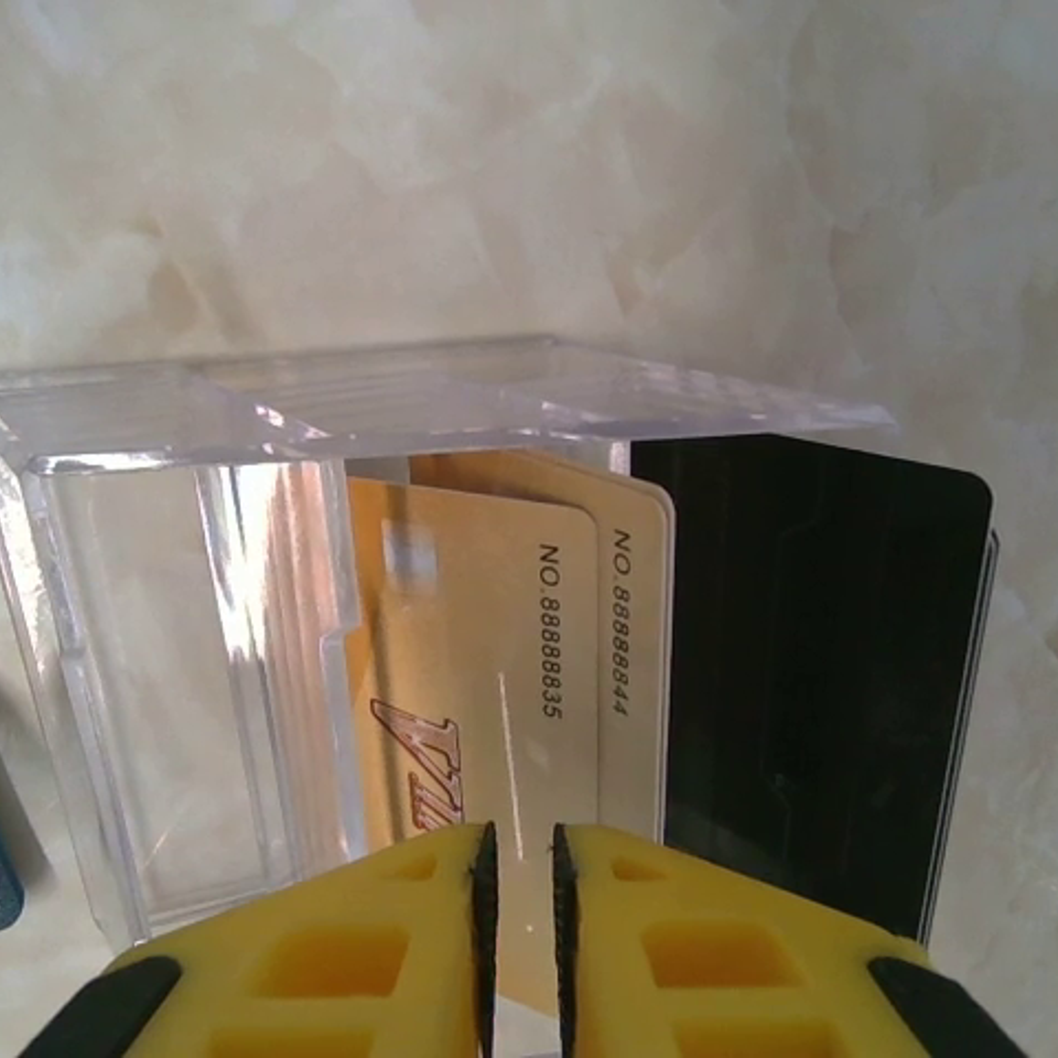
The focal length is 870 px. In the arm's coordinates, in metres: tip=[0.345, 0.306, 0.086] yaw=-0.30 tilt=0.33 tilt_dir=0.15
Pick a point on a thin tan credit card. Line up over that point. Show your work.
Thin tan credit card: at (470, 651)
Going straight down, the gripper lands at: (469, 742)
Offset right in the image: about 0.001 m
Offset up in the image: about 0.013 m
Image right, in the arm's axes = (cos(yaw), sin(yaw)) = (cos(-0.30), sin(-0.30)) = (0.955, -0.296)
Image up, in the arm's axes = (-sin(yaw), cos(yaw)) = (0.296, 0.955)
Move = offset right * image right + offset up * image up = 0.001 * (0.955, -0.296) + 0.013 * (0.296, 0.955) = (0.005, 0.012) m
New position = tip + move = (0.345, 0.306) + (0.005, 0.012) = (0.350, 0.318) m
Length of the move = sqrt(0.005^2 + 0.012^2) = 0.013 m
Already lined up (within 0.02 m)? 0.013 < 0.02, so yes
